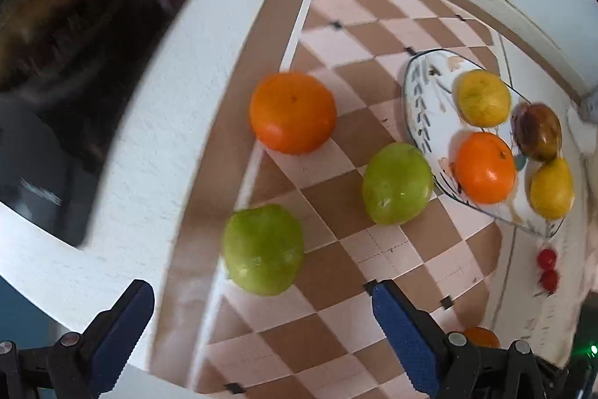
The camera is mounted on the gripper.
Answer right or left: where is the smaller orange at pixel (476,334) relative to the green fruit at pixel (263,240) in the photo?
Right.
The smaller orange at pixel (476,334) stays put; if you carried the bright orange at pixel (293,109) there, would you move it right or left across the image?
Right.
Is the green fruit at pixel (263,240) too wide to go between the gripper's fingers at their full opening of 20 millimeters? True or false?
True.
